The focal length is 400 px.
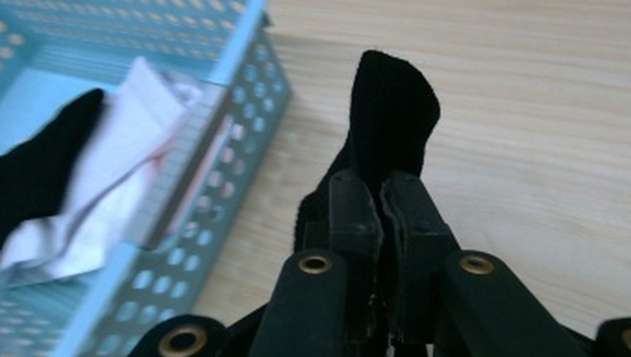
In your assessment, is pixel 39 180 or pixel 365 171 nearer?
pixel 365 171

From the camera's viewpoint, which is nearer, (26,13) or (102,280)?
(102,280)

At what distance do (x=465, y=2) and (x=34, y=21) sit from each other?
35.0 centimetres

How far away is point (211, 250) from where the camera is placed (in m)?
0.236

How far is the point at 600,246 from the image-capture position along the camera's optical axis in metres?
0.191

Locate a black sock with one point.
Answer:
[391, 115]

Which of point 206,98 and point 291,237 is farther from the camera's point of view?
point 291,237

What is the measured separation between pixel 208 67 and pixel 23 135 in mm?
171

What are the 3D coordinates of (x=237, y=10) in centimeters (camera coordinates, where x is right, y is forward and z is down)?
(-4.4, 23.1, -9.6)

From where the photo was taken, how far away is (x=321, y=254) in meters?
0.075

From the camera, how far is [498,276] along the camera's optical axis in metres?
0.067

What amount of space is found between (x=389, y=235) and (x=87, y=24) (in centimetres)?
32.7

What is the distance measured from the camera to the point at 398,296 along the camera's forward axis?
78 mm

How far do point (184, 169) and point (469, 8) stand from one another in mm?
222

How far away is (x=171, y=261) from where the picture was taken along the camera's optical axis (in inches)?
8.06

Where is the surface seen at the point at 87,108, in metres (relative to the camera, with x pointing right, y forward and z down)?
(-0.153, 0.277, -0.047)

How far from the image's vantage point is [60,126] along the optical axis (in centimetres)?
27.7

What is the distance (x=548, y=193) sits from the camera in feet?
0.684
